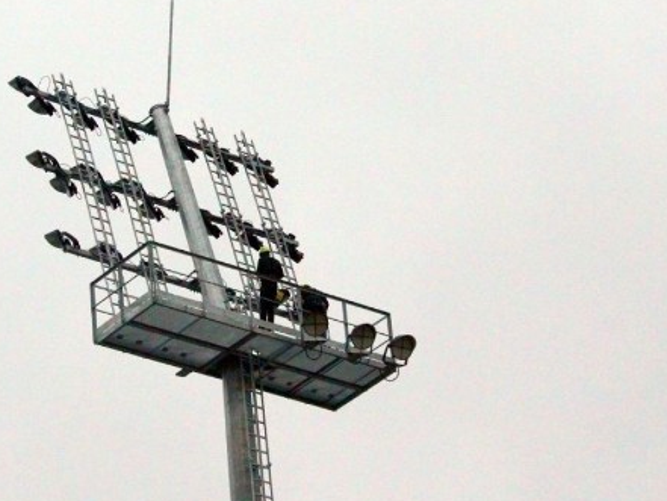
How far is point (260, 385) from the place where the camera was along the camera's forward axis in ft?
157

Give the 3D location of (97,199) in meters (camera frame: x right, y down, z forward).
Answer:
(-5.53, -1.21, 49.30)

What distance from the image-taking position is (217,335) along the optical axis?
46478 mm

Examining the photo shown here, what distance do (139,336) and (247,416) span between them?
302cm

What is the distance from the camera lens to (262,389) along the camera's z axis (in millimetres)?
47912

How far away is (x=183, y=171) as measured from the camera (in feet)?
170

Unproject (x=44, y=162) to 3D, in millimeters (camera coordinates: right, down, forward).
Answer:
(-6790, -2063, 49389)

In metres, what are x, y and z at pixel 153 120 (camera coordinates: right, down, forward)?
(-4.55, -3.29, 53.23)

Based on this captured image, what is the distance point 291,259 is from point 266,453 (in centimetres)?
754

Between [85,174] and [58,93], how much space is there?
2763 mm

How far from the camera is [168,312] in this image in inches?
1783

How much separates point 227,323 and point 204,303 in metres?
0.79

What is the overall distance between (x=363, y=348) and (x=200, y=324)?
3.80 meters

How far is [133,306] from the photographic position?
149 feet

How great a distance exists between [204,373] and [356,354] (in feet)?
11.6

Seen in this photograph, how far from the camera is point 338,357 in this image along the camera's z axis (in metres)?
47.4

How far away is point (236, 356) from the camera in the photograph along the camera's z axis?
47.3 meters

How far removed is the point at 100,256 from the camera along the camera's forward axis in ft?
155
